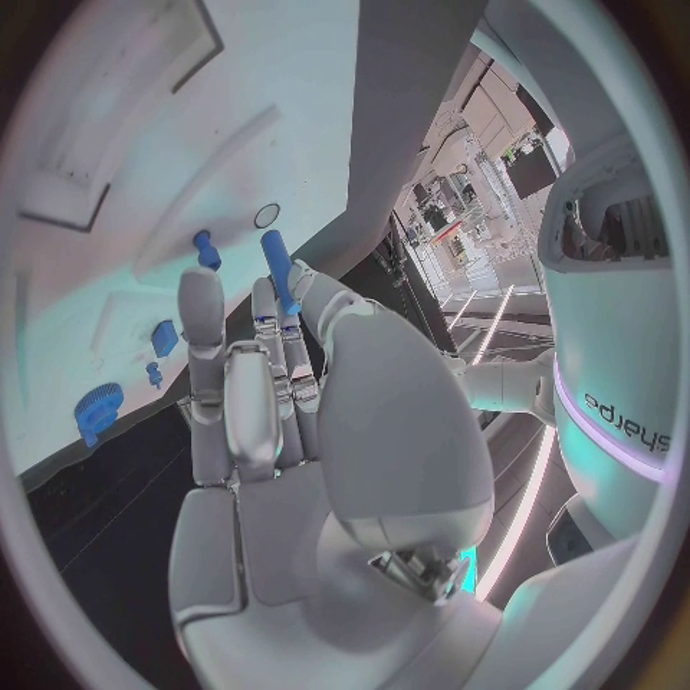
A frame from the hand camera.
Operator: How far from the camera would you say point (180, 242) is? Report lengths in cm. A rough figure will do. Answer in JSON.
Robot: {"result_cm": 9}
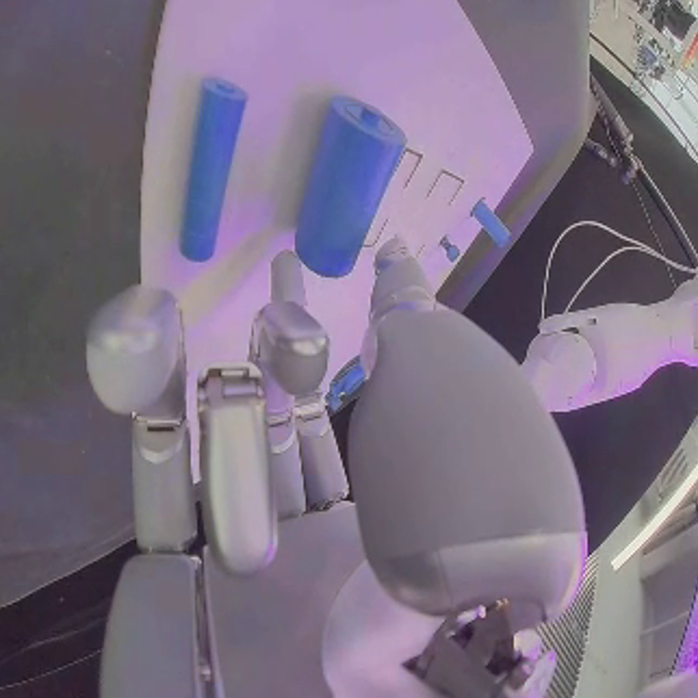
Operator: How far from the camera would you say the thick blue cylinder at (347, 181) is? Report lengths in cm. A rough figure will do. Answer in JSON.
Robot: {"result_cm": 10}
